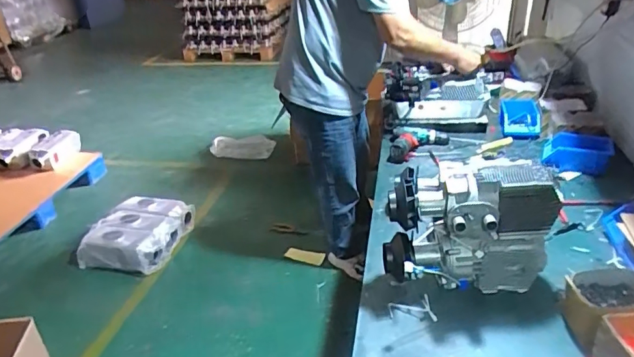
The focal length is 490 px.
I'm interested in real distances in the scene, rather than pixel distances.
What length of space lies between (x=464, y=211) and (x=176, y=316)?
142.2 cm

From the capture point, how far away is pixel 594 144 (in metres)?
1.399

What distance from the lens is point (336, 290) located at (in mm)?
2079

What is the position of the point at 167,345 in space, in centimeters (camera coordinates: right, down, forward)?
(-57.0, 63.7, 185.2)

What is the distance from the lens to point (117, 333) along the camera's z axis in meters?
1.915

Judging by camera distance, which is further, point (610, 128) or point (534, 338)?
point (610, 128)

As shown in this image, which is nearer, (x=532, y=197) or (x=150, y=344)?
(x=532, y=197)

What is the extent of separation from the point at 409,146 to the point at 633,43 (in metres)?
0.730

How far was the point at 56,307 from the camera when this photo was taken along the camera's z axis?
85.07 inches

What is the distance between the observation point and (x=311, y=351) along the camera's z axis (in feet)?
5.901

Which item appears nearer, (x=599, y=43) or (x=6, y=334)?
(x=6, y=334)

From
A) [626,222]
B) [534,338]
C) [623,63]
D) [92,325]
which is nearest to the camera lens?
[534,338]

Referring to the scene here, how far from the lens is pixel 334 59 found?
1565mm

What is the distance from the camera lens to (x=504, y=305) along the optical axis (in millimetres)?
1002

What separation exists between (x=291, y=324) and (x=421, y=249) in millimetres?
1025

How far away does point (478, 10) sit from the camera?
247.5 cm

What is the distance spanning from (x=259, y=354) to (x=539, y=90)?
4.641ft

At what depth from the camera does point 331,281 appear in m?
2.144

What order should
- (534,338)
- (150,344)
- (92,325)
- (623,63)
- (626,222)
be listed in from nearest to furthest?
1. (534,338)
2. (626,222)
3. (623,63)
4. (150,344)
5. (92,325)

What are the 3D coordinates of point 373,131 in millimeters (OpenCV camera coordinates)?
(336, -281, 2893)

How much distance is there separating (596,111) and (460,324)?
3.491ft

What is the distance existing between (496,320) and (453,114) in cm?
89.0

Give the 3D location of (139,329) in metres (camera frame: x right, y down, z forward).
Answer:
(-0.698, 0.596, 1.909)
